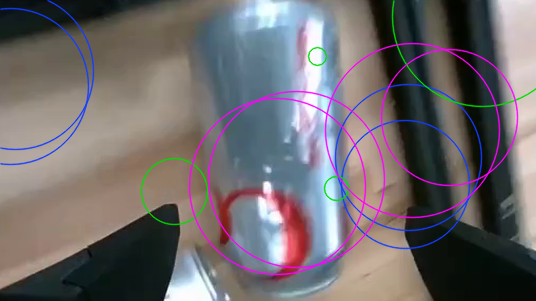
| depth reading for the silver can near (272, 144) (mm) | 144 |
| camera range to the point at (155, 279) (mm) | 85 |
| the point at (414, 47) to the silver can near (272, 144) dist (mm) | 123 |
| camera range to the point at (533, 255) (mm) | 72 |
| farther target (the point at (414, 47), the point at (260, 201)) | point at (414, 47) |
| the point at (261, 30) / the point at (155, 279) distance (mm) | 98 |
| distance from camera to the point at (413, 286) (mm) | 246 |
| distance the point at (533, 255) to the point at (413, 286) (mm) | 196 |
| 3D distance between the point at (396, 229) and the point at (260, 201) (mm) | 132 |
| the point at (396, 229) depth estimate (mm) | 235 |
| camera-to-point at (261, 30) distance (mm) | 135 |
